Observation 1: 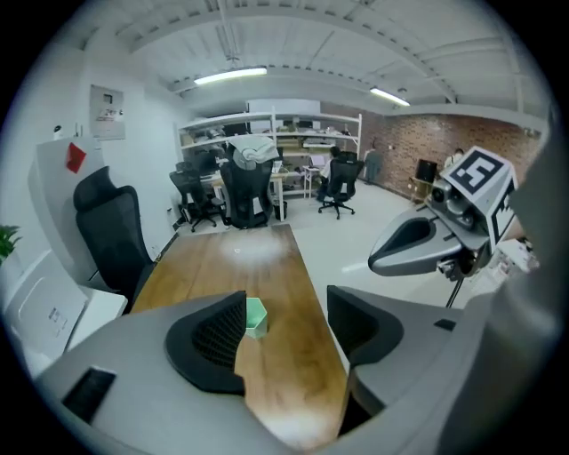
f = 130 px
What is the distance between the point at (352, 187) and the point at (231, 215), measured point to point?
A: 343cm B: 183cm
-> B
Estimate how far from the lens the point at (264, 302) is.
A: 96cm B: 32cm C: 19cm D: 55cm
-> B
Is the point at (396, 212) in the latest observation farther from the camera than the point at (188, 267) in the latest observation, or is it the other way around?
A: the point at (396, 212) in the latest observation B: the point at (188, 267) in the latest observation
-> A
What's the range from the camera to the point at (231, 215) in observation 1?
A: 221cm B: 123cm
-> B
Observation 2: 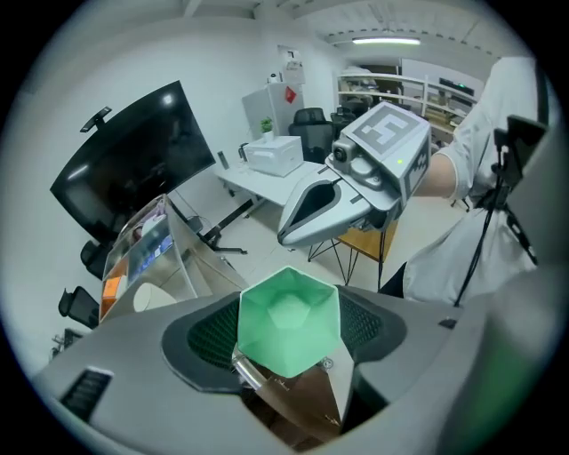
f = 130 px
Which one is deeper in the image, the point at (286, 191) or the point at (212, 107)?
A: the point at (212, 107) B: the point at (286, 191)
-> A
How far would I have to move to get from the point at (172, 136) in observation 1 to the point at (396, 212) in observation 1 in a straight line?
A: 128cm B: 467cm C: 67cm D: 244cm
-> B
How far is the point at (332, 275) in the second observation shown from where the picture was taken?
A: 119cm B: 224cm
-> A
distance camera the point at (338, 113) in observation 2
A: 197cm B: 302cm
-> A
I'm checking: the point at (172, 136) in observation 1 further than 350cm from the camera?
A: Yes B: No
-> B
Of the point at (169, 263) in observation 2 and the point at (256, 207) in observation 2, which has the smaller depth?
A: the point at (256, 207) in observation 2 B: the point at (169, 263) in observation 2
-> B
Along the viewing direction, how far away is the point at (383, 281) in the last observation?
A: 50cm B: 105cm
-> B
